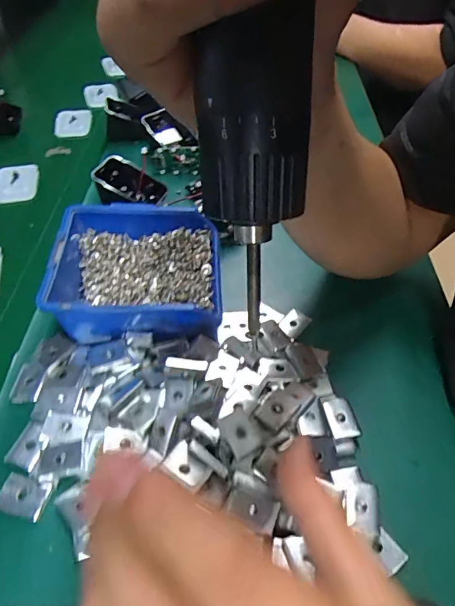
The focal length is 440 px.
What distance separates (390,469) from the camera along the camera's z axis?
0.945 ft

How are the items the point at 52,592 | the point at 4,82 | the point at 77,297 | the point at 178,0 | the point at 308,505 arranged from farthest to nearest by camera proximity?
the point at 4,82
the point at 77,297
the point at 52,592
the point at 308,505
the point at 178,0

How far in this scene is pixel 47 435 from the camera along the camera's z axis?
27.7cm

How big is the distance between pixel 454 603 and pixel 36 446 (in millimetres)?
260

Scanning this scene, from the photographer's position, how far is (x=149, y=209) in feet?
1.17

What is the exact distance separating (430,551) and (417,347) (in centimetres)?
14.3

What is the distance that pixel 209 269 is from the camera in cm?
34.3

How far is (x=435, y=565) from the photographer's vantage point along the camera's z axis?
0.831 ft

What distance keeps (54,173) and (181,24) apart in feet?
1.58

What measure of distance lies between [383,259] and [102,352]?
0.728ft

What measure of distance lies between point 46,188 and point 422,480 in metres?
0.51

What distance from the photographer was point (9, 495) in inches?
10.17

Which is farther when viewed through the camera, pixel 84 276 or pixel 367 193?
pixel 84 276

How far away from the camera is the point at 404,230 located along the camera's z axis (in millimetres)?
323

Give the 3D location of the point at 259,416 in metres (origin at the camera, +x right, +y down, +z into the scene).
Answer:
(0.020, 0.073, 0.279)

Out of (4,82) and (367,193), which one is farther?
(4,82)

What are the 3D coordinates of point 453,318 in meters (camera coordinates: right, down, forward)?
(0.164, 0.011, 0.318)

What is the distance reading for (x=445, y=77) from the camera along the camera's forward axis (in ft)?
0.89

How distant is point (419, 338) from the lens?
34.5 centimetres

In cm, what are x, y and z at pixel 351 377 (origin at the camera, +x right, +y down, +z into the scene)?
(9.3, 5.6, 32.7)

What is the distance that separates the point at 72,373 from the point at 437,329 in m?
0.28

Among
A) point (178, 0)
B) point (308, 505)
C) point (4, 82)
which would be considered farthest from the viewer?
point (4, 82)

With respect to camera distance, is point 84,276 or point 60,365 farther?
point 84,276
